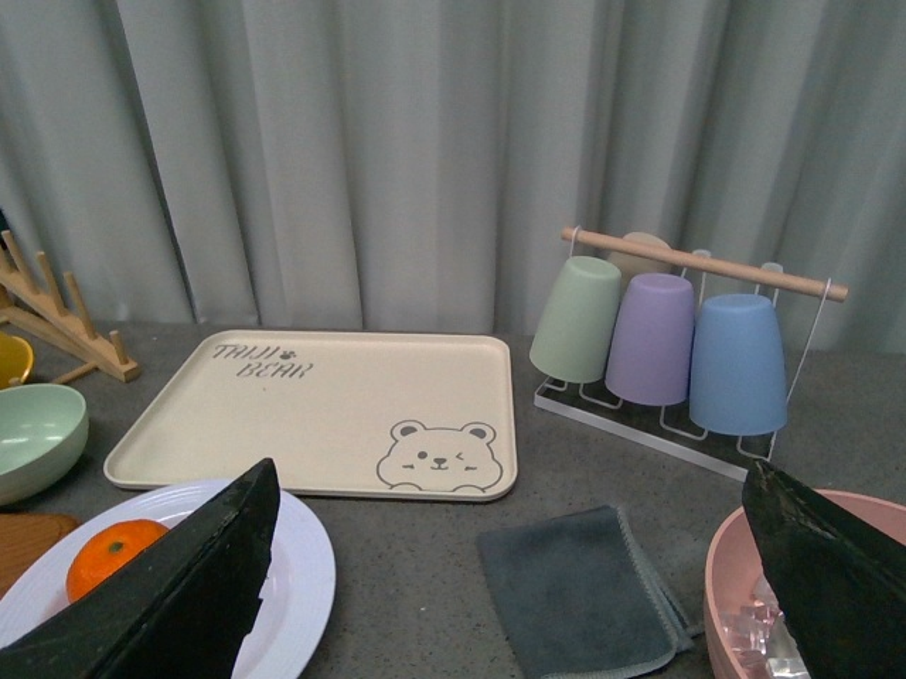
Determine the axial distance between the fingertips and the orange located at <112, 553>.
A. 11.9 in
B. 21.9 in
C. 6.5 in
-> C. 6.5 in
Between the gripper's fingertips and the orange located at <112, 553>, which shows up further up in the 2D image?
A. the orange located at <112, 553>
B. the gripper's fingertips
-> B. the gripper's fingertips
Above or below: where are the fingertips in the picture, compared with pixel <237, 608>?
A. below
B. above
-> B. above
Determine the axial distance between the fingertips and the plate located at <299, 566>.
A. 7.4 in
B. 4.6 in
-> A. 7.4 in
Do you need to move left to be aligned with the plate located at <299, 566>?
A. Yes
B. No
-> A. Yes
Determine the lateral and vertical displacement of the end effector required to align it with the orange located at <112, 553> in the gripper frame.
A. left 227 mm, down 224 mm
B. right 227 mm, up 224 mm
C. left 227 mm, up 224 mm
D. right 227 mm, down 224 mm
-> A. left 227 mm, down 224 mm
